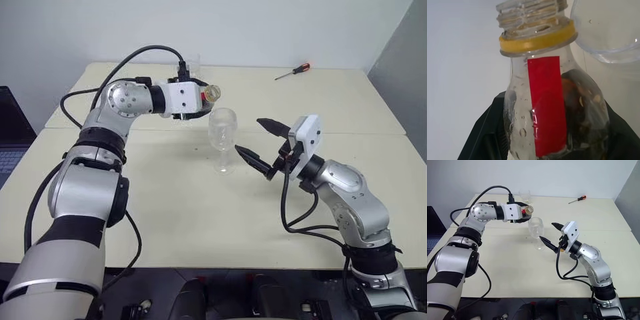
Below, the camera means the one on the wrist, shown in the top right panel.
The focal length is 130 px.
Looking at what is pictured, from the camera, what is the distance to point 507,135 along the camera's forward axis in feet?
0.218

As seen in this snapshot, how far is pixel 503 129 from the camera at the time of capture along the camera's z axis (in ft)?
0.215

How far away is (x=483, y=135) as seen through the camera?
0.194ft

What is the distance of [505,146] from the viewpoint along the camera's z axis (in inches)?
2.67

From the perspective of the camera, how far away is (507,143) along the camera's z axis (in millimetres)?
68

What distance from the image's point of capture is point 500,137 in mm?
63

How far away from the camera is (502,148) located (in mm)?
66

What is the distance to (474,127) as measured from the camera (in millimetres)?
63
